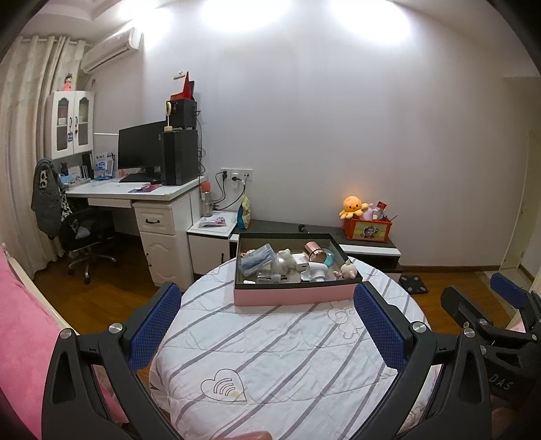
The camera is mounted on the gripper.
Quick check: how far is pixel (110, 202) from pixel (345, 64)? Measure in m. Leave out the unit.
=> 2.0
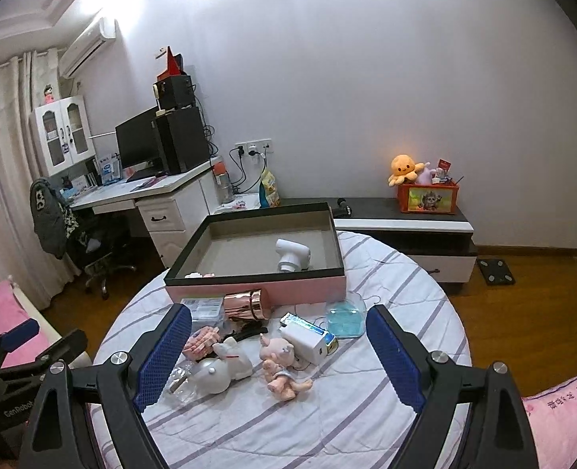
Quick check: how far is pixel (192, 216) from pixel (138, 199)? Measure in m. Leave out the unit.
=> 0.3
